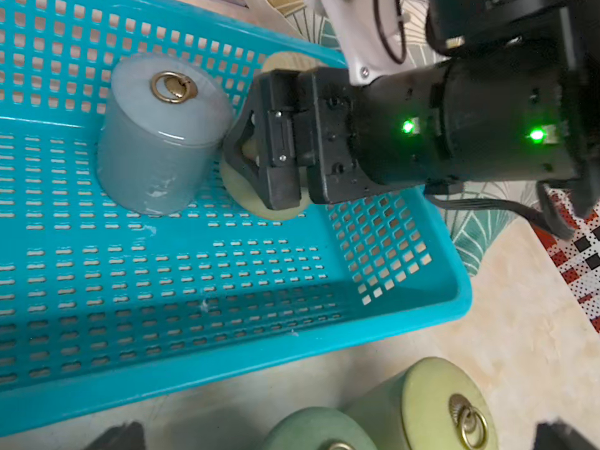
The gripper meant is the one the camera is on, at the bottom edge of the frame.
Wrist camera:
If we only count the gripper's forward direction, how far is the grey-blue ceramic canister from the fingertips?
0.196m.
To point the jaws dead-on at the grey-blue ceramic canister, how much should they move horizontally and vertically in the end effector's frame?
Left: 0.117m / up: 0.001m.
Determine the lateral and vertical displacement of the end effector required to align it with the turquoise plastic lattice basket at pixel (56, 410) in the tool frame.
Left: 0.098m / down: 0.038m.
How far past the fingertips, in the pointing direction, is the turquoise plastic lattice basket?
0.039m.
